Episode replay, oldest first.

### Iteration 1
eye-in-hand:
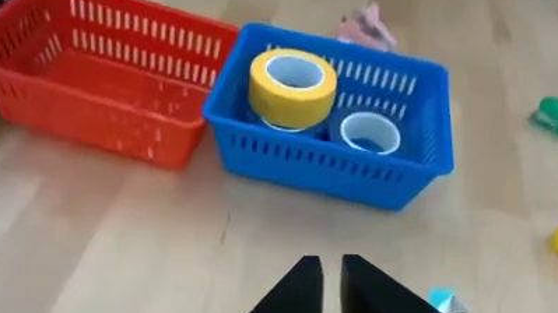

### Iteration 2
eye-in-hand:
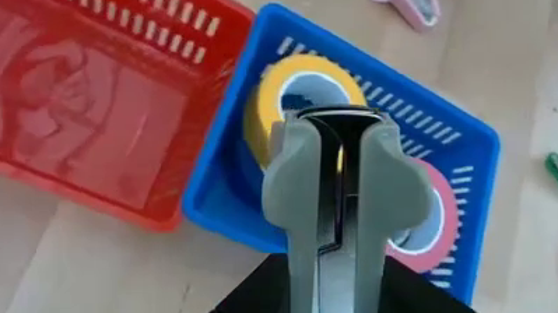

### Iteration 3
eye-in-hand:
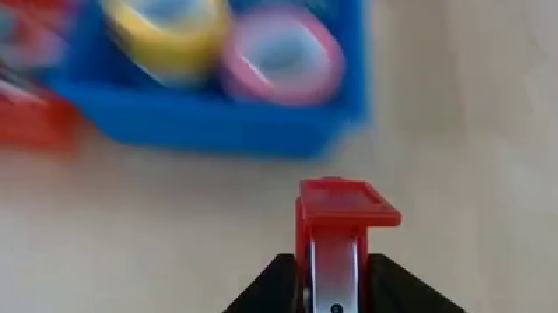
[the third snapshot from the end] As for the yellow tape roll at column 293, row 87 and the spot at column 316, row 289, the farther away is the yellow tape roll at column 293, row 87.
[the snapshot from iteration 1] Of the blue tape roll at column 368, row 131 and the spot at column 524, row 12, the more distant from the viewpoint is the spot at column 524, row 12.
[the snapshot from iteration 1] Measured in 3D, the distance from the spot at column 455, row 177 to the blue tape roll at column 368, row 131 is 77 millimeters.
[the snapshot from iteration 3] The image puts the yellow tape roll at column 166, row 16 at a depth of 254 millimeters.
